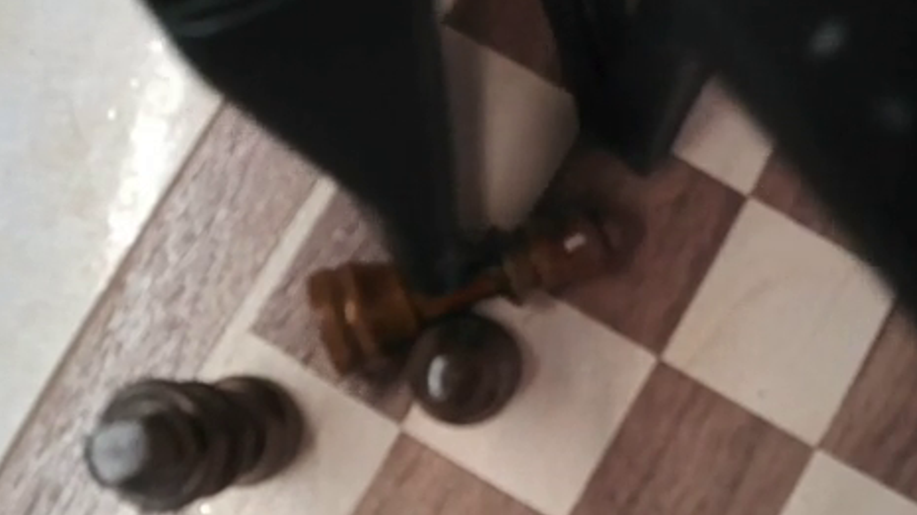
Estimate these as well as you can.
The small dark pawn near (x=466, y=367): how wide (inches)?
0.6 inches
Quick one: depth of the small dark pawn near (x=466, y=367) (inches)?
5.4 inches
